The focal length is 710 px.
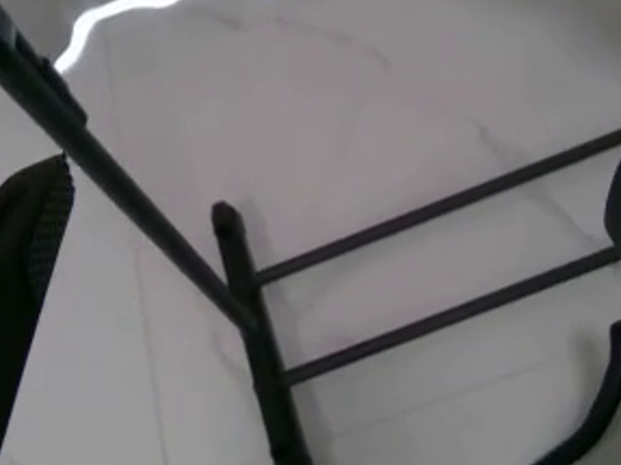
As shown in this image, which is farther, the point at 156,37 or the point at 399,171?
the point at 156,37

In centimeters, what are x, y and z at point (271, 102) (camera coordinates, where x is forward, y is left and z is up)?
(108.2, 6.1, 20.3)

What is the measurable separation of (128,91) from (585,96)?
0.71 meters

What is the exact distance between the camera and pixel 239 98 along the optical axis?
3.618 ft

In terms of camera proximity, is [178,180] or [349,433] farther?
[178,180]

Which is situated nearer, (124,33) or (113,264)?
(113,264)

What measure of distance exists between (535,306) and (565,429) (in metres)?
0.14

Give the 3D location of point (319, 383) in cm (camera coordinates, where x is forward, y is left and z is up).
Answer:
(85.9, -0.9, -18.1)

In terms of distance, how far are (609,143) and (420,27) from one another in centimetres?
34.1

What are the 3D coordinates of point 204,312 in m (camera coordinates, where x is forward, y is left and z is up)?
(0.936, 0.142, -0.105)

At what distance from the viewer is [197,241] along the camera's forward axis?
3.278ft

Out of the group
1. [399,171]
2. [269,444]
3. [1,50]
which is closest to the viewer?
[1,50]

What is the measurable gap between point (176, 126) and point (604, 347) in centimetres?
69.0

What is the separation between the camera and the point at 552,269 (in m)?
0.85

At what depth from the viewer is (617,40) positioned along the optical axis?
38.79 inches

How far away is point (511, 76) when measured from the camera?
1000mm

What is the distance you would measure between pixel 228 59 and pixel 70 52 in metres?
0.30

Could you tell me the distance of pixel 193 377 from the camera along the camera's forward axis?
89.9cm

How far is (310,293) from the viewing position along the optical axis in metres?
0.92

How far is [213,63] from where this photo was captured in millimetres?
1150

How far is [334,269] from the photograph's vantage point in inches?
36.47

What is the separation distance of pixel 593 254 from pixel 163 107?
682 mm

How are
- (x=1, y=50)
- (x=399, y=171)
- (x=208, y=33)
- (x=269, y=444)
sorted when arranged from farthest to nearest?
(x=208, y=33)
(x=399, y=171)
(x=269, y=444)
(x=1, y=50)
